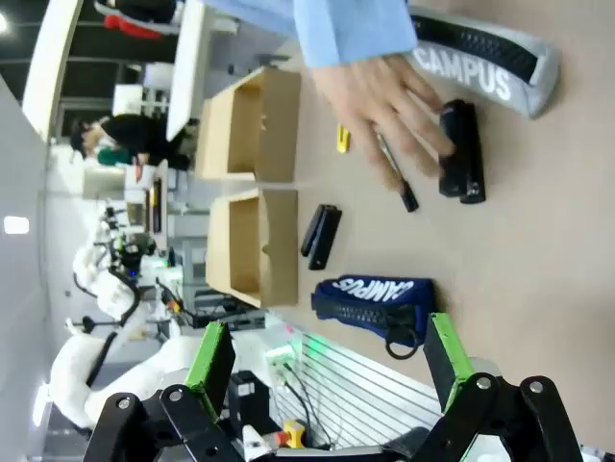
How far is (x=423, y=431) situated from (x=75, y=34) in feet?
22.69

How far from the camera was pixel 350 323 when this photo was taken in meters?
0.45

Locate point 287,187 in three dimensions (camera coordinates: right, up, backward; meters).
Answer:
(-0.041, 0.110, -0.754)

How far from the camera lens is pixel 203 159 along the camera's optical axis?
982 millimetres

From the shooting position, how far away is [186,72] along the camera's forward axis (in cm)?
184.8

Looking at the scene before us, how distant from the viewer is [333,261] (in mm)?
621

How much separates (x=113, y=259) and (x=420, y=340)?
0.94 m

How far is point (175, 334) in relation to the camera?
243.9cm

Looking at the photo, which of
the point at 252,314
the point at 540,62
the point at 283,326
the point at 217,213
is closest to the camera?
the point at 540,62

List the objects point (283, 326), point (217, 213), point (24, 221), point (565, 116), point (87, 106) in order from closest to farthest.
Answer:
point (565, 116), point (217, 213), point (283, 326), point (24, 221), point (87, 106)

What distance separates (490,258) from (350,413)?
23.85 inches

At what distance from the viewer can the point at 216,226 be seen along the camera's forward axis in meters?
0.92

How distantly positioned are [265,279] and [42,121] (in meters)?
6.09

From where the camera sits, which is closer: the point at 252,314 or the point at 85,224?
the point at 252,314

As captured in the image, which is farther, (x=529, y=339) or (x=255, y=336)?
(x=255, y=336)

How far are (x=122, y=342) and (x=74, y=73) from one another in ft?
19.59

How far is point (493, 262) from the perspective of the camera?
359 millimetres

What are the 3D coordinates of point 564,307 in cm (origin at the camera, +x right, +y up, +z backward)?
(26.0, -7.0, -28.1)

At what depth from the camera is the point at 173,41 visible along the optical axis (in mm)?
5407

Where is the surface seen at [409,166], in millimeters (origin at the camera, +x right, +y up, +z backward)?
(143, 100, -465)

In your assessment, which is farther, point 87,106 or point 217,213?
point 87,106

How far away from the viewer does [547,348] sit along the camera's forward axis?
0.29 m

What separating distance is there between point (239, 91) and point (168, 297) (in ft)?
6.87
